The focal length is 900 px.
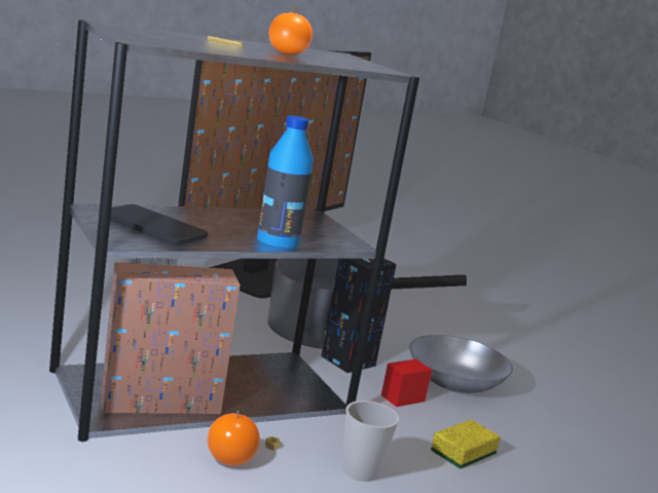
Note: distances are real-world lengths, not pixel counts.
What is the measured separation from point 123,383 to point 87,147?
1667 millimetres

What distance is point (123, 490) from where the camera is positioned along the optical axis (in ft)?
3.67

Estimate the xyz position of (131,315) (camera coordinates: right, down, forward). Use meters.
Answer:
(-0.272, 0.095, 1.231)

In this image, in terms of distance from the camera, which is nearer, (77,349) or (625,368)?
(77,349)

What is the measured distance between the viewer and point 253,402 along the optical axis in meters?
1.38

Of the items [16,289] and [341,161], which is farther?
[341,161]

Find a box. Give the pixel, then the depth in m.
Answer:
(352,311), 1.527 m

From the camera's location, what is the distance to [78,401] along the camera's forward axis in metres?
1.29

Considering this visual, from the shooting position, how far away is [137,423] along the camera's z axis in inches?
49.50

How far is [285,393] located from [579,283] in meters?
1.12

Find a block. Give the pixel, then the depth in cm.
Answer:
(406, 382), 145.3 cm

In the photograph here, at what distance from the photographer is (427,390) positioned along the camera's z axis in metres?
1.49

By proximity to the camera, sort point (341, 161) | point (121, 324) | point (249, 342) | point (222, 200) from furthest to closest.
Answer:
point (341, 161)
point (222, 200)
point (249, 342)
point (121, 324)

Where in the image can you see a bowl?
[461,363]

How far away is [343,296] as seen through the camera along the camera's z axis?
154.0cm

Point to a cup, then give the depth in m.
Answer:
(367, 439), 1.202 m

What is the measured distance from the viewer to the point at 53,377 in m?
1.36

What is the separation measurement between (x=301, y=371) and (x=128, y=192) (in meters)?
1.06

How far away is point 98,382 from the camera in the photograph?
135.1cm

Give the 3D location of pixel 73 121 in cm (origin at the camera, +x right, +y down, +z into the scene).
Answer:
(-35.8, -17.5, 125.8)

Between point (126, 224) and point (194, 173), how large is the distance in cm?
40.5
